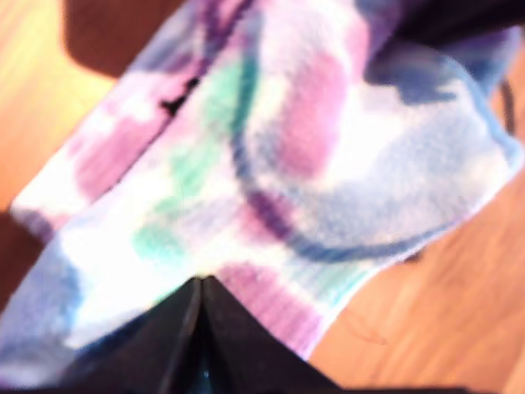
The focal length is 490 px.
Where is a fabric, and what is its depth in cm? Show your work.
Location: (282, 146)
Edges: (124, 76), (347, 300)
Span in the image = √((347 − 124)² + (300 − 76)²) = 316 px
True span ≈ 8.4 cm
Depth = focal length × true span ÷ span in the image = 490 × 8.4 ÷ 316 = 13.0 cm
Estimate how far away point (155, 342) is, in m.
0.094
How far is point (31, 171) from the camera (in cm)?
12.5
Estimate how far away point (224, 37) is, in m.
0.126
